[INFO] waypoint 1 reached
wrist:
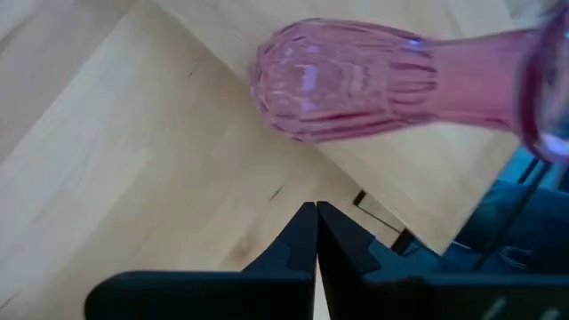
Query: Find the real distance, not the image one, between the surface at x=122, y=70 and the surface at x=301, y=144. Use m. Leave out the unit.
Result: 0.206
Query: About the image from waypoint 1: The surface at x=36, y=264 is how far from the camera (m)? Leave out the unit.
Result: 0.282
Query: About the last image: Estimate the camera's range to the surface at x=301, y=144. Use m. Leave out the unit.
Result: 0.361
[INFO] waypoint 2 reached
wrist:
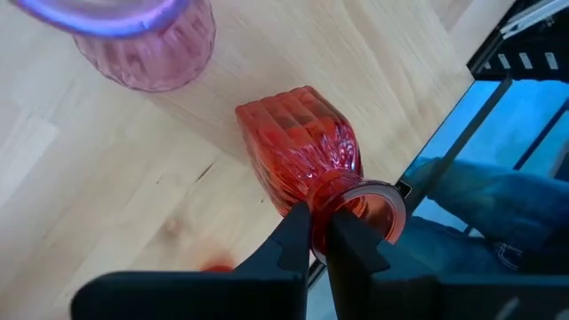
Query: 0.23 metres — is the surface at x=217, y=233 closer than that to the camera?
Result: no
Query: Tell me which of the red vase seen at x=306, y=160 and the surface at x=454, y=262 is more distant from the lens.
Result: surface at x=454, y=262
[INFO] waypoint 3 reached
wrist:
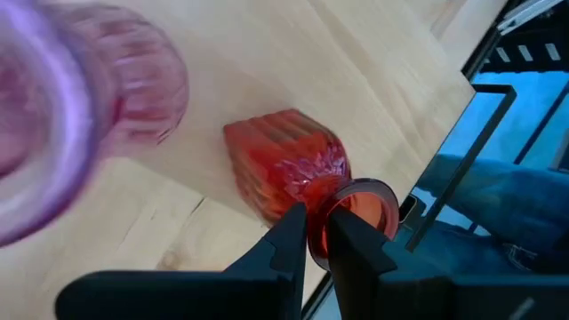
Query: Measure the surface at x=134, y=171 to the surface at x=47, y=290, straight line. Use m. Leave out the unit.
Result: 0.157
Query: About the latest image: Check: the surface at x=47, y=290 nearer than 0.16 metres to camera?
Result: no
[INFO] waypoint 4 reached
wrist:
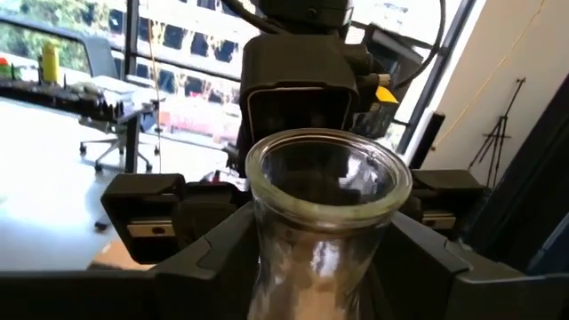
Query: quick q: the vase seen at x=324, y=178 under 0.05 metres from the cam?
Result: no
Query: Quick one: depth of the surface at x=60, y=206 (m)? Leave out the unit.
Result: 1.812
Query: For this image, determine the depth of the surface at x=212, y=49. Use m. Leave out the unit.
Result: 2.861
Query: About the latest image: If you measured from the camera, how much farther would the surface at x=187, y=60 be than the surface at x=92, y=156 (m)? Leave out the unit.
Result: 0.524
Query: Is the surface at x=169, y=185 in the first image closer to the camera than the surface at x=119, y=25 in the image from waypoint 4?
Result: yes
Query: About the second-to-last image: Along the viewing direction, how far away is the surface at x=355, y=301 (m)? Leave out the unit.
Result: 0.071
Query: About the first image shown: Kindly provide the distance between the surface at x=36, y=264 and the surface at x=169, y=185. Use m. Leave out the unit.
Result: 0.145
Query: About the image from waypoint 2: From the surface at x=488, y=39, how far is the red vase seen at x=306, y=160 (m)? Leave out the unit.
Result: 0.506
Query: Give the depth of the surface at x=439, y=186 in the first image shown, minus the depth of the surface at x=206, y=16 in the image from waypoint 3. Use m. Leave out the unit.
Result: 0.101
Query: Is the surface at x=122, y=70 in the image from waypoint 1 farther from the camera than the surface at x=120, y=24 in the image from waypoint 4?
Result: no
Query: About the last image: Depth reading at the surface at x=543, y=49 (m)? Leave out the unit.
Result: 2.935
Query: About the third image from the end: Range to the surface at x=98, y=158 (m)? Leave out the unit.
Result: 0.308
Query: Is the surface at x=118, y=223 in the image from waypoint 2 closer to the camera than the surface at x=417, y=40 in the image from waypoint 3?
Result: no
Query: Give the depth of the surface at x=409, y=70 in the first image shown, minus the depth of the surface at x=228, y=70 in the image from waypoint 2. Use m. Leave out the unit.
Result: -0.069
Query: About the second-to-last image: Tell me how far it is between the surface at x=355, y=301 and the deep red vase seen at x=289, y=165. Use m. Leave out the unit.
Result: 0.063
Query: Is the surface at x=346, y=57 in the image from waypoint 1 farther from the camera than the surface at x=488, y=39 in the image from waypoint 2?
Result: no
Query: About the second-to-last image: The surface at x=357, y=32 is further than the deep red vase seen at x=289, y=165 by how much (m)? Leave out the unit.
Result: 0.079
